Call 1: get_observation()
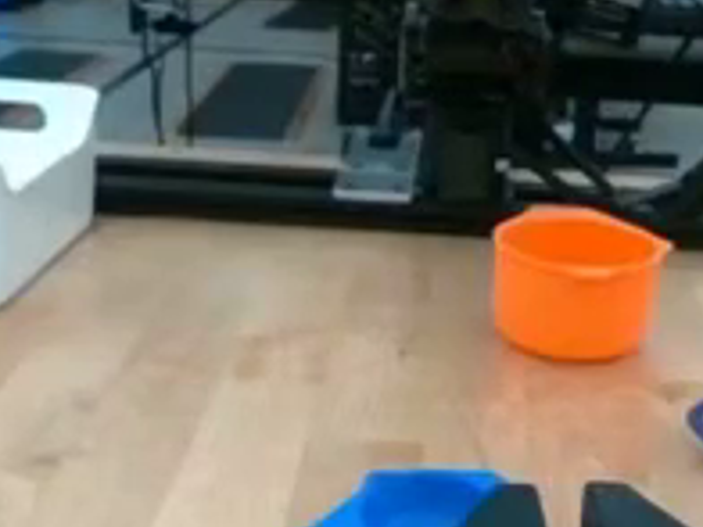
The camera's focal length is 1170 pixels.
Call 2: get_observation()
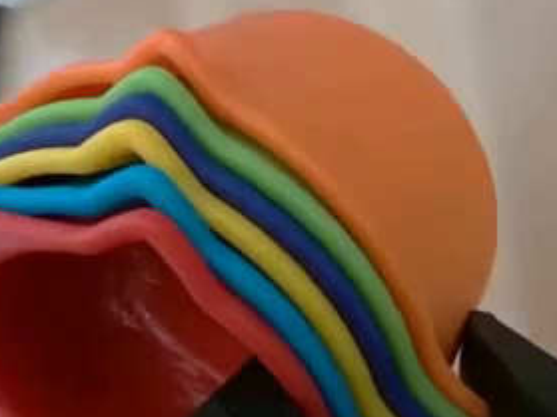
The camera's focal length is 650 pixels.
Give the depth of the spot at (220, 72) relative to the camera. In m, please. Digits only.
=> 0.083
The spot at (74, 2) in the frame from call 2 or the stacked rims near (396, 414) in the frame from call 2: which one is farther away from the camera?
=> spot at (74, 2) in the frame from call 2
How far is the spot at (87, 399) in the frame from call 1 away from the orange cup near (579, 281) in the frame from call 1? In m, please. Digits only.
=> 0.234
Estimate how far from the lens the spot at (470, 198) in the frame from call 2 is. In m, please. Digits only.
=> 0.100
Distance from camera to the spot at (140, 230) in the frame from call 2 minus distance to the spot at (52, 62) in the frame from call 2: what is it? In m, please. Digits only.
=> -0.296
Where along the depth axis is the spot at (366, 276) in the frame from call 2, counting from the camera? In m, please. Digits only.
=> 0.078
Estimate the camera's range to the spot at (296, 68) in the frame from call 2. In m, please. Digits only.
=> 0.091
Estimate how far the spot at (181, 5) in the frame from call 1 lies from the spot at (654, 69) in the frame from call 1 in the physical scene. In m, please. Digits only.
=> 0.498
